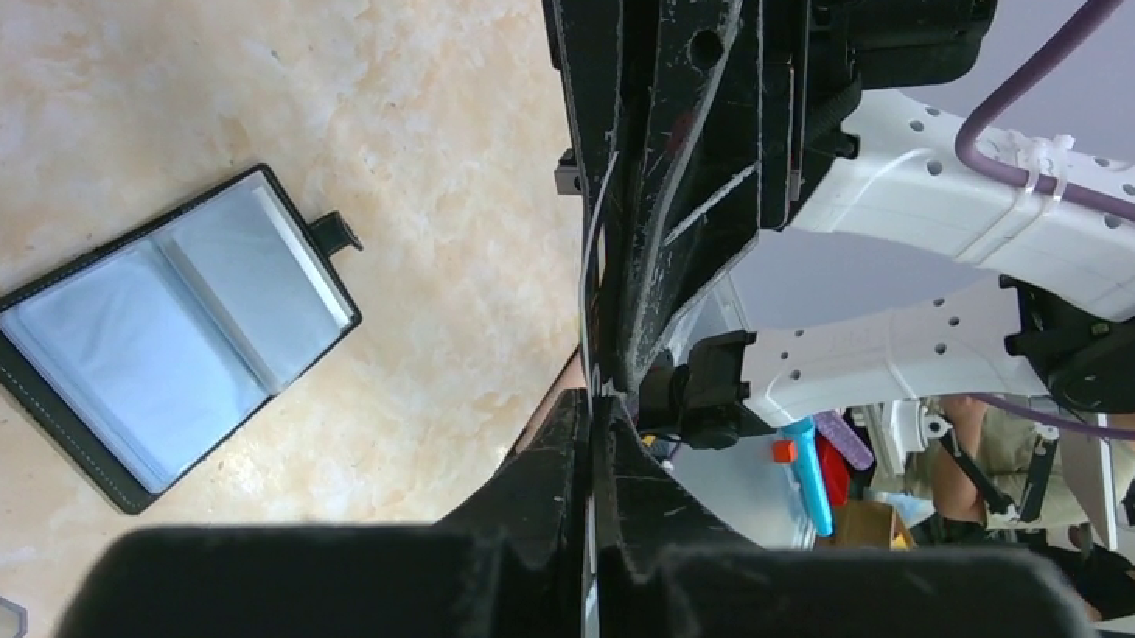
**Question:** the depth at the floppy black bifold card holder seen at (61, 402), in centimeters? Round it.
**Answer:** 27 centimeters or so.

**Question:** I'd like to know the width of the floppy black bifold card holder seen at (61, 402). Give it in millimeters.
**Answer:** I'd say 100 millimeters.

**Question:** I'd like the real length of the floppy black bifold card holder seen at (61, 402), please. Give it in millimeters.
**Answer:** About 155 millimeters, I think.

